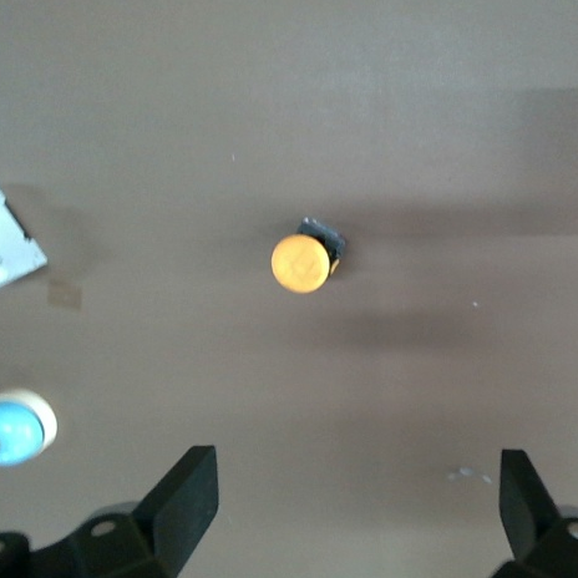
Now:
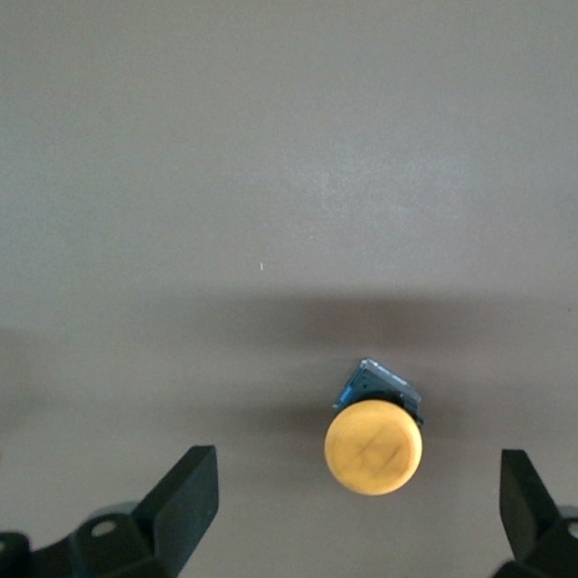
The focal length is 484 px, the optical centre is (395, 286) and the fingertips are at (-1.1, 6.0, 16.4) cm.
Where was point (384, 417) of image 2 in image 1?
[305, 245]
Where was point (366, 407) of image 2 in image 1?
[295, 239]
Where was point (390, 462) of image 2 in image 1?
[309, 272]
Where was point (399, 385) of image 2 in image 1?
[326, 232]
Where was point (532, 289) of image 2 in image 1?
[422, 165]
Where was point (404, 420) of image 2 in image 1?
[316, 246]
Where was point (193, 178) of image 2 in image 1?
[179, 95]
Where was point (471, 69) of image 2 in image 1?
out of view
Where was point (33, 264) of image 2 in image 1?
[79, 162]
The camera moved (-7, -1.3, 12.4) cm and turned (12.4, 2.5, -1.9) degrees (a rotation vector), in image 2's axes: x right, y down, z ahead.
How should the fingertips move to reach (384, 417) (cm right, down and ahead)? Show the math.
Same point in image 1: (305, 245)
Lens distortion: small
With the camera's turn undone = (305, 245) rotated by (-12.4, -2.5, 1.9) degrees = (282, 347)
Disparity in x = 282 − 384 = -102 px
Pixels from centre = 282 − 395 = -113 px
Depth = (focal length × move right − pixels from centre × move ahead) ÷ disparity = (484 × (-7) − (-113) × 12.4) ÷ (-102) = (-3388 − (-1401.2)) ÷ (-102) = -1986.8 ÷ (-102) = 19.5 cm
Right of the camera = (x − centre x) × depth ÷ focal length = (384 − 395) × 19.5 ÷ 484 = -0.4 cm
Down from the camera = (y − centre y) × depth ÷ focal length = (417 − 286) × 19.5 ÷ 484 = 5.3 cm
From the fingertips = (right, down, depth) − fingertips = (-0.4, 5.3, 19.5) − (-1.1, 6.0, 16.4) = (0.7, -0.7, 3.1) cm
Between the fingers? no
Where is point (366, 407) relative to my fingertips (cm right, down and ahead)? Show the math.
Same point in image 1: (295, 239)
Lens distortion: small
With the camera's turn undone = (295, 239) rotated by (-12.4, -2.5, 1.9) degrees = (272, 341)
Disparity in x = 272 − 366 = -94 px
Pixels from centre = 272 − 395 = -123 px
Depth = (focal length × move right − pixels from centre × move ahead) ÷ disparity = (484 × (-7) − (-123) × 12.4) ÷ (-94) = (-3388 − (-1525.2)) ÷ (-94) = -1862.8 ÷ (-94) = 19.8 cm
Right of the camera = (x − centre x) × depth ÷ focal length = (366 − 395) × 19.8 ÷ 484 = -1.2 cm
Down from the camera = (y − centre y) × depth ÷ focal length = (407 − 286) × 19.8 ÷ 484 = 5.0 cm
From the fingertips = (right, down, depth) − fingertips = (-1.2, 5.0, 19.8) − (-1.1, 6.0, 16.4) = (-0.1, -1.0, 3.4) cm
Between the fingers? no
